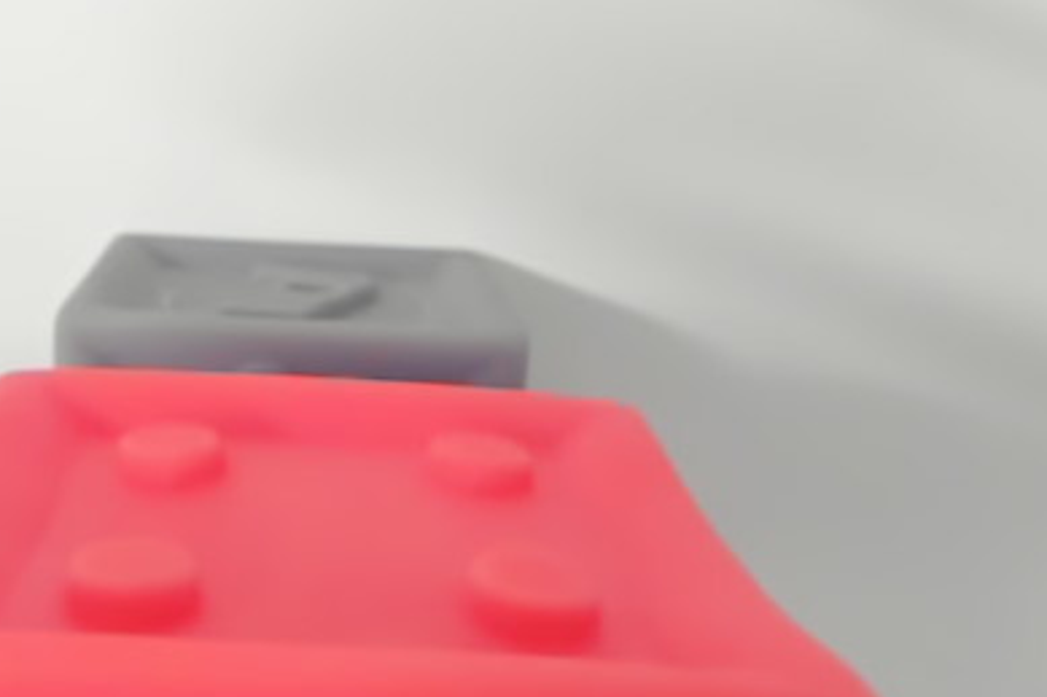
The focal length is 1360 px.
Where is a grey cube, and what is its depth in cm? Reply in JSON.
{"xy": [168, 300], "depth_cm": 16.6}
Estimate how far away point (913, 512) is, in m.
0.21
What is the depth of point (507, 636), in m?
0.07
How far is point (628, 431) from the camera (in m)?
0.10
